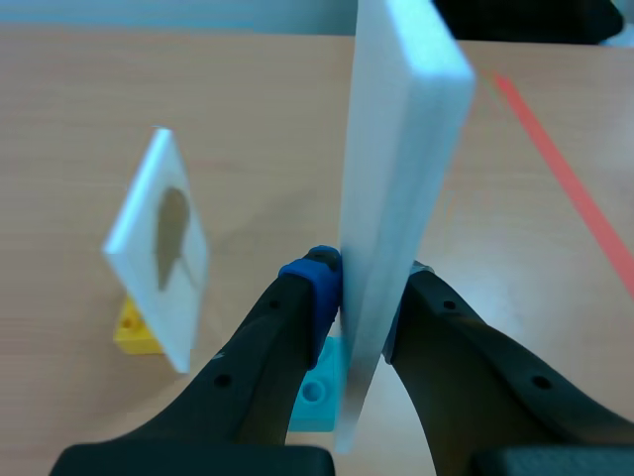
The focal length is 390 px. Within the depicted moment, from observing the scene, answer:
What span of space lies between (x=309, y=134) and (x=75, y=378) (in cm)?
26.3

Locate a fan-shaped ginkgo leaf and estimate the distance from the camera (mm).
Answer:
[163,248], 178 mm

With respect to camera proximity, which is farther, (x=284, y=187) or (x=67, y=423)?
(x=284, y=187)

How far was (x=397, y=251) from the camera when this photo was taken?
0.069 metres

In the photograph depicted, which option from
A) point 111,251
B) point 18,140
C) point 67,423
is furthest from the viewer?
point 18,140

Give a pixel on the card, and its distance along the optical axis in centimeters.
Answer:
[396, 189], 6.0 centimeters

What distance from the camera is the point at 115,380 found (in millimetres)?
213

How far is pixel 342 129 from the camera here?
369 mm

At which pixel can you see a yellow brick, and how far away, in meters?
[137, 330], 0.210 meters

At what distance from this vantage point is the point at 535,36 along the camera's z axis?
676 mm

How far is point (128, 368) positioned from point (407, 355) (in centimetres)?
17.9

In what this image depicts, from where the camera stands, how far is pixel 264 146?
0.347 metres

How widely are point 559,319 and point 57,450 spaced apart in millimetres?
295

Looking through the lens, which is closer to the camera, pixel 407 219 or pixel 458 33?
pixel 407 219

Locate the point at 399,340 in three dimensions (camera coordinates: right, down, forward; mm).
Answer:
(21, 25, 105)

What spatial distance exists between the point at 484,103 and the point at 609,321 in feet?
0.844

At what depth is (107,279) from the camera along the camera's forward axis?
0.253m

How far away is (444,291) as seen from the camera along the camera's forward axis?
9.6cm

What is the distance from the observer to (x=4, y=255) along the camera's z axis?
0.859ft

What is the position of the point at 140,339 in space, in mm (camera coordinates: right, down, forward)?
(-97, 50, 208)

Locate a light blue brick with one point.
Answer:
(317,393)
